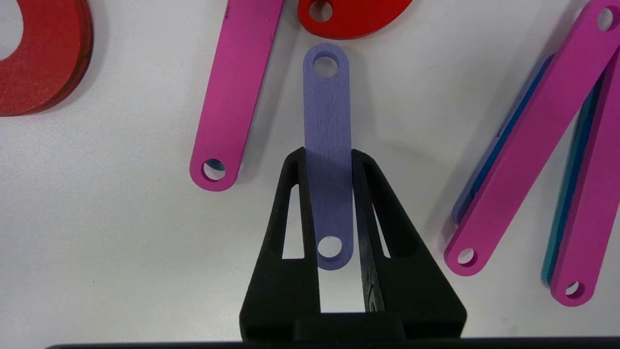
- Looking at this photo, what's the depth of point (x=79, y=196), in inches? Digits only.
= 5.4
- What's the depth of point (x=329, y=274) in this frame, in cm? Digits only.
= 15.4
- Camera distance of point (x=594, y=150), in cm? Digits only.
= 13.7
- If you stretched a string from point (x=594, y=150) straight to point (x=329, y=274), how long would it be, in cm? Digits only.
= 13.2
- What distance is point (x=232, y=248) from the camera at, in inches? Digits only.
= 5.8
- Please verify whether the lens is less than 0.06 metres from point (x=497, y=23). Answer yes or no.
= no
